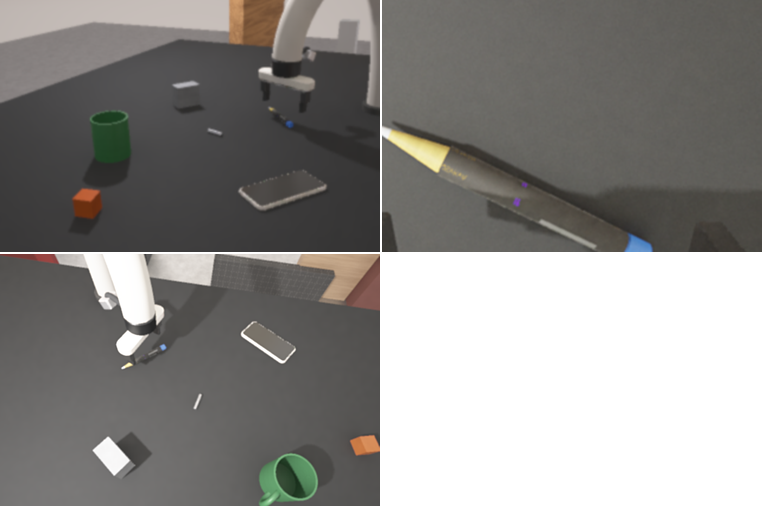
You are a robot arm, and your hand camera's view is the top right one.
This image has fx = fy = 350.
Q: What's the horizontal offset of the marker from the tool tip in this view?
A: 0.8 centimetres to the left
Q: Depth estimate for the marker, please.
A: 14.9 centimetres
